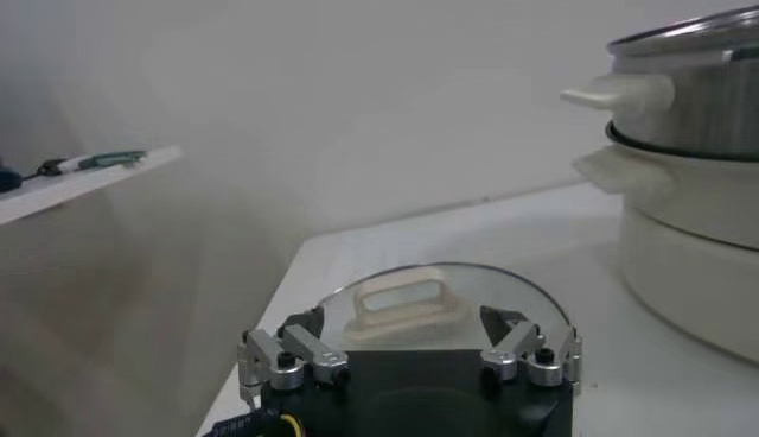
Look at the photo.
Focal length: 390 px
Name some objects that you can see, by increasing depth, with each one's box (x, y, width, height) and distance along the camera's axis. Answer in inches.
glass pot lid: [608, 6, 151, 50], 8.0 in
white electric steamer pot: [562, 6, 197, 356], 9.4 in
white shelf: [0, 146, 183, 78], 13.4 in
glass pot lid: [319, 262, 251, 88], 13.5 in

